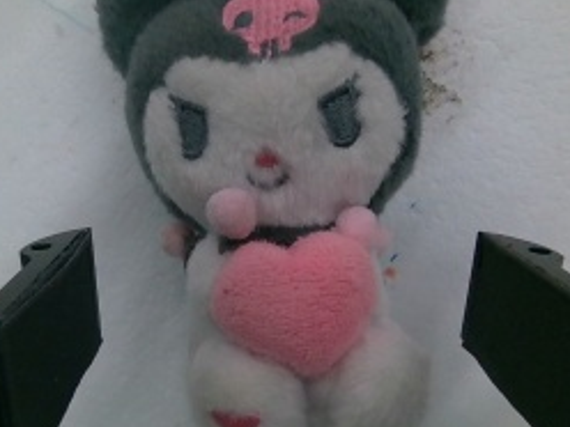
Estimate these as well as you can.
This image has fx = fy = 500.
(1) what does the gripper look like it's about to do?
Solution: probably pick up the plush toy
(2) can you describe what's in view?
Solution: a plush character with a dark grey hood and a pink skull on its forehead is lying on a whitish surface, with a pink heart on its front. two black gripper fingers show at the left and right edges, and there are a few small marks on the surface.
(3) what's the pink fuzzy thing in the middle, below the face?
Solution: it's a soft pink heart on the front of the plush toy.
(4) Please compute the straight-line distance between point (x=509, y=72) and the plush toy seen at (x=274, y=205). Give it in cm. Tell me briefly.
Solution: Approximately 9.7 cm.
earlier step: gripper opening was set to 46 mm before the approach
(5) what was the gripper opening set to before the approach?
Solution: 46 mm
